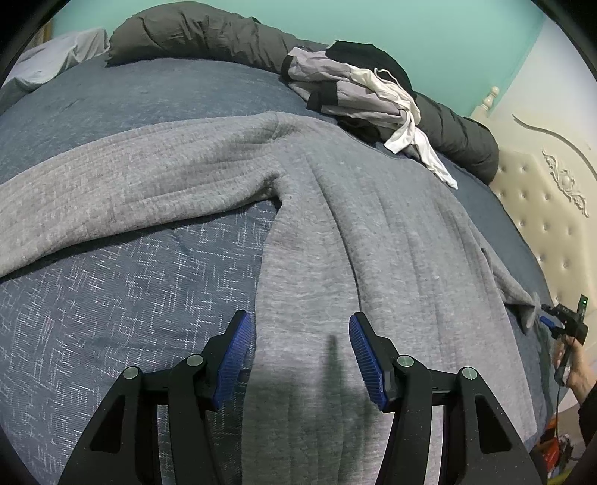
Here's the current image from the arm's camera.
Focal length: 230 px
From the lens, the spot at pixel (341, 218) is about 0.235 m away.
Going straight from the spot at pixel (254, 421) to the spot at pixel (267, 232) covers 0.151 m.
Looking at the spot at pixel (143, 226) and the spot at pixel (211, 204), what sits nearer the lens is the spot at pixel (143, 226).
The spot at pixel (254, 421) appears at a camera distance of 0.107 m.
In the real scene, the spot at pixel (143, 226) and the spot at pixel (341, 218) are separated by 0.187 m, point to point.
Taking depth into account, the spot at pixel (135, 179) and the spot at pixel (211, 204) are 0.080 m apart.
